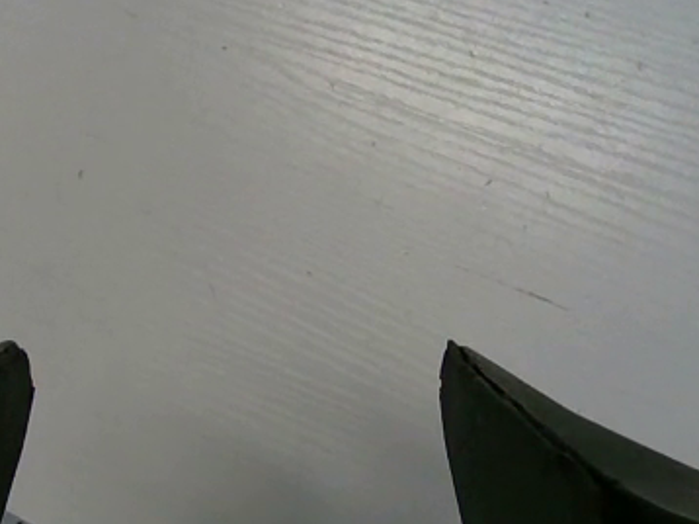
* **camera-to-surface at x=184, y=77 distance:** 0.28 m
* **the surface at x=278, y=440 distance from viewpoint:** 0.27 m
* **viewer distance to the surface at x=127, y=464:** 0.28 m
